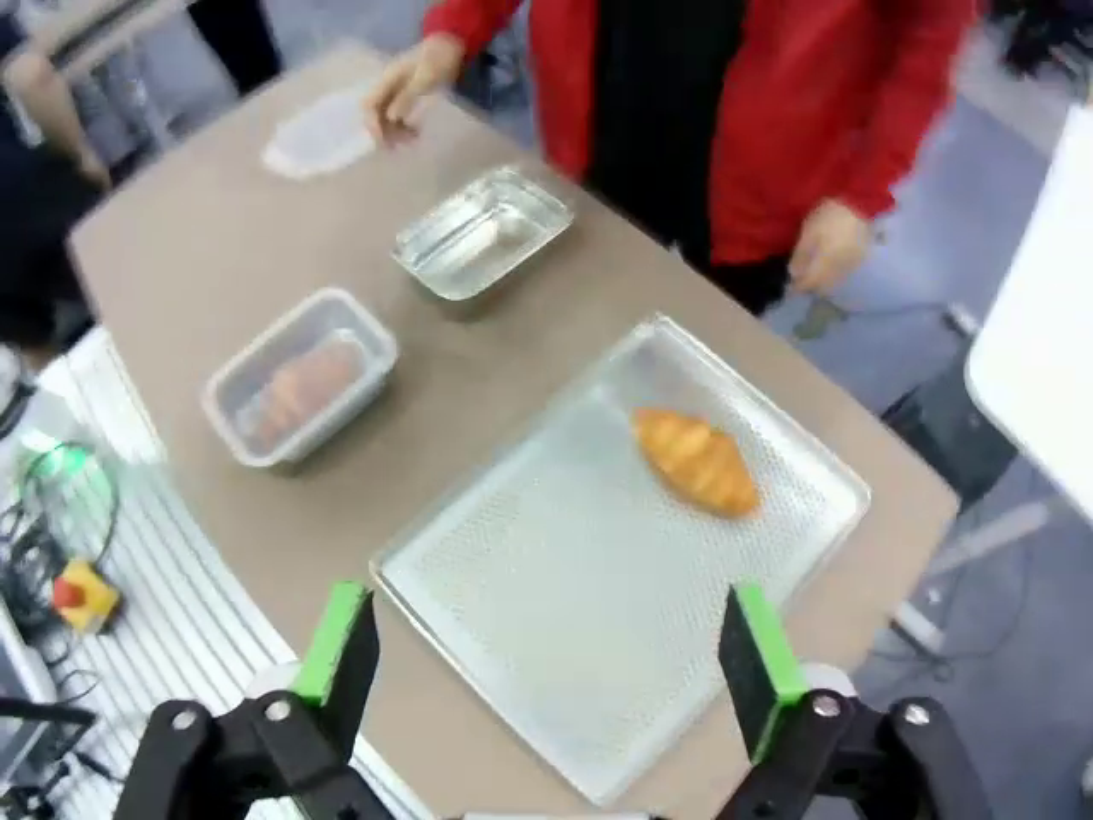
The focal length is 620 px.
1. Tell me how long the golden croissant at [701, 462] is, end to end. Use centimeters. Roughly is fine.
close to 14 cm
2. Before the grasp: does the golden croissant at [701, 462] fit within a 18 cm grip aperture? Yes or no?
Yes.
3. i need the depth for the golden croissant at [701, 462]
Use centimeters. Roughly is fine.
Roughly 56 cm.
4. Let me know the depth of the tray at [564, 581]. Use centimeters. Roughly is fine.
I'd say 56 cm.
5. Quick one: depth of the container at [320, 363] (centimeters)? Roughly is fine.
It's roughly 63 cm from the lens.
